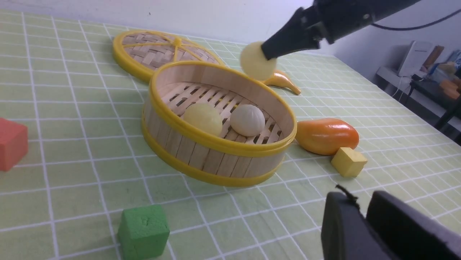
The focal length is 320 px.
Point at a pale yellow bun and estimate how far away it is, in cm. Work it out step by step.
Location: (258, 68)
Endpoints: (245, 47), (269, 77)
Size in pixels = sqrt((269 - 245)**2 + (77 - 47)**2) = 38 px
Real size ~ 5.7 cm
Depth = focal length * real size / size in pixels = 320 * 5.7 / 38 = 48.0 cm
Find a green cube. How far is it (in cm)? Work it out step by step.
Location: (143, 228)
Endpoints: (118, 237), (169, 228)
Size in pixels = sqrt((169 - 118)**2 + (237 - 228)**2) = 52 px
Real size ~ 4.8 cm
Depth = focal length * real size / size in pixels = 320 * 4.8 / 52 = 29.5 cm
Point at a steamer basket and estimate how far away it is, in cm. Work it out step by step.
Location: (231, 160)
Endpoints: (149, 91), (283, 158)
Size in pixels = sqrt((283 - 149)**2 + (158 - 91)**2) = 150 px
Real size ~ 19.7 cm
Depth = focal length * real size / size in pixels = 320 * 19.7 / 150 = 42.0 cm
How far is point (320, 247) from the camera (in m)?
0.39
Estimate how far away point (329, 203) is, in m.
0.11
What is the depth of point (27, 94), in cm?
41.9
